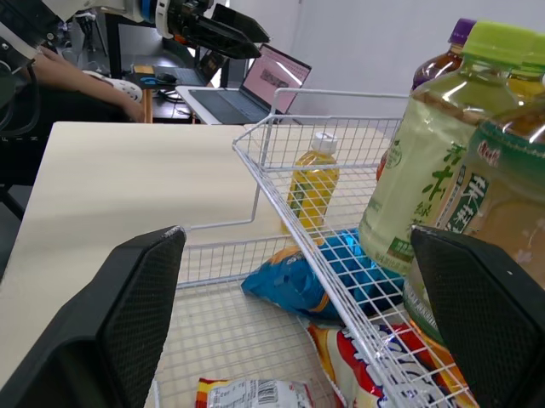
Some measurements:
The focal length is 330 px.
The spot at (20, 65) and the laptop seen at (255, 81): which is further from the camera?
laptop seen at (255, 81)
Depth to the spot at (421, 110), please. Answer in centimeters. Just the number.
18.2
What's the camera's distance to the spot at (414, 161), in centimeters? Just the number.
18.8
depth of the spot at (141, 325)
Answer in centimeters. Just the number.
6.9
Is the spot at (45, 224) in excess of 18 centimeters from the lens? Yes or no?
Yes.
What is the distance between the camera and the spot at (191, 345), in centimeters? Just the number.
30.4
